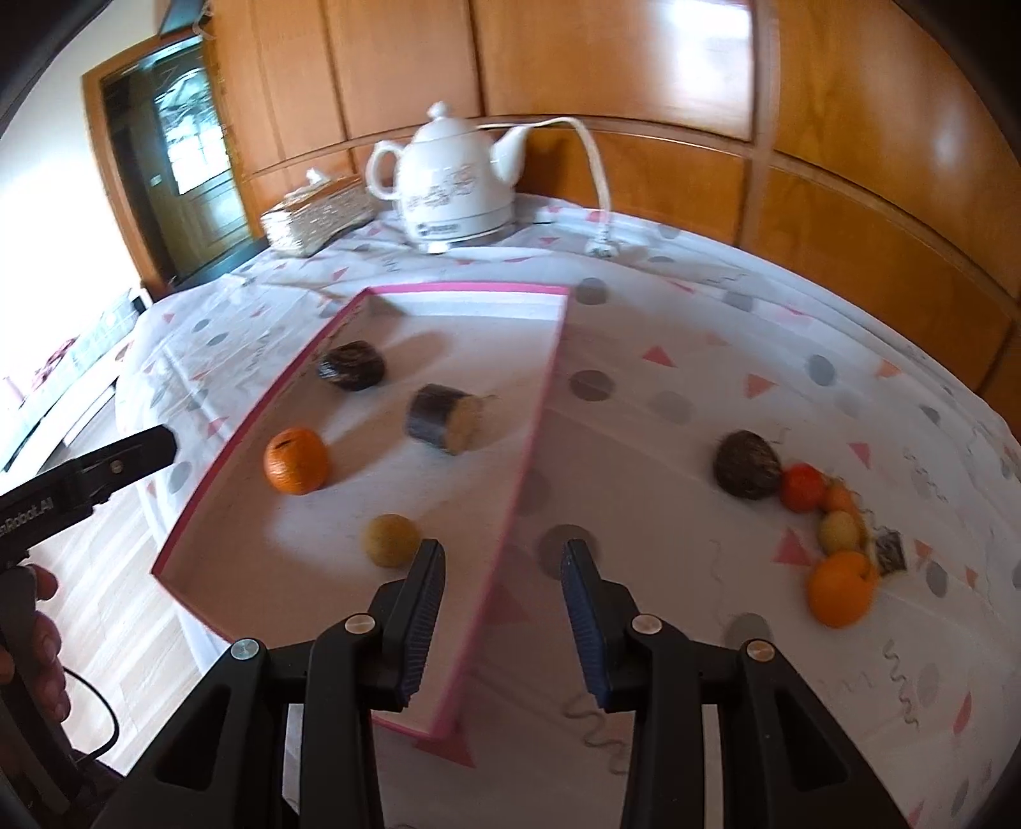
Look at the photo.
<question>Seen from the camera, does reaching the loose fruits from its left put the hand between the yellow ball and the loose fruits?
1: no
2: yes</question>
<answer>2: yes</answer>
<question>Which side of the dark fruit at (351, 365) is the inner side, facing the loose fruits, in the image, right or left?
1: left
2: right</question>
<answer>2: right</answer>
